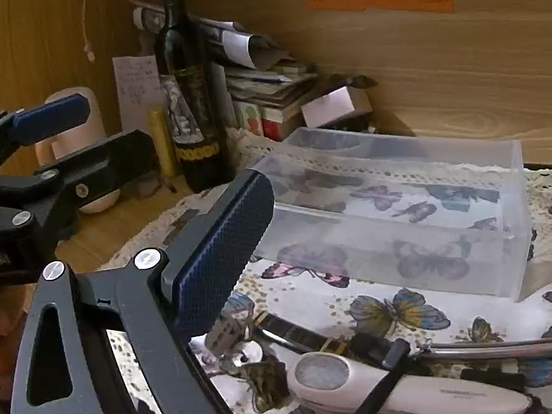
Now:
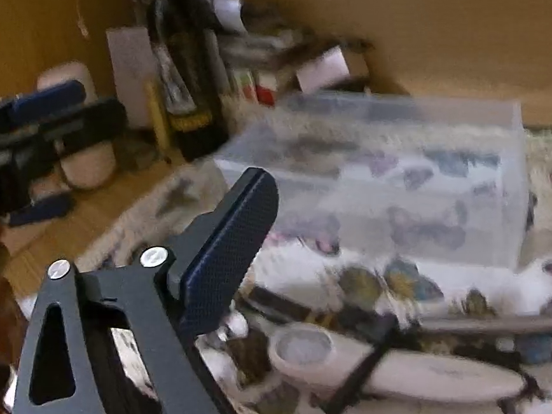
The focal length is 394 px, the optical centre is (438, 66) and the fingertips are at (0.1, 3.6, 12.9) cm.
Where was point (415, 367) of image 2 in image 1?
[426, 390]
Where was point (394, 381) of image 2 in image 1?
[407, 403]
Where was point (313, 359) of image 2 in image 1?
[329, 384]
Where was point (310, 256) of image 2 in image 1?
[320, 288]
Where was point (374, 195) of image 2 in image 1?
[379, 229]
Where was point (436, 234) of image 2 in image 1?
[440, 266]
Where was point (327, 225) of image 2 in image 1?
[334, 258]
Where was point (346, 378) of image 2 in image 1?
[362, 401]
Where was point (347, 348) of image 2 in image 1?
[362, 373]
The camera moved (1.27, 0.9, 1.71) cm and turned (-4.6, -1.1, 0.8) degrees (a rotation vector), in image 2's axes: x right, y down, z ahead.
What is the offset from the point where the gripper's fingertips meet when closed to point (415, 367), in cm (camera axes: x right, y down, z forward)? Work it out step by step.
Match in image 1: (426, 390)
Lens distortion: too large to triangulate
Depth by eye ≈ 17.3 cm
Right of the camera ≈ -1.3 cm
Down from the camera ≈ 17.0 cm
Offset = (right, down, depth) − fingertips = (-1.3, 17.0, 17.3) − (0.1, 3.6, 12.9) = (-1.4, 13.4, 4.4) cm
If I closed now, would that point be between the fingertips? no
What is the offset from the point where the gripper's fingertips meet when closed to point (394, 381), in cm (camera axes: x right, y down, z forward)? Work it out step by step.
Match in image 1: (407, 403)
Lens distortion: too large to triangulate
Depth by eye ≈ 16.4 cm
Right of the camera ≈ -2.4 cm
Down from the camera ≈ 17.4 cm
Offset = (right, down, depth) − fingertips = (-2.4, 17.4, 16.4) − (0.1, 3.6, 12.9) = (-2.5, 13.8, 3.5) cm
If I closed now, would that point be between the fingertips? no
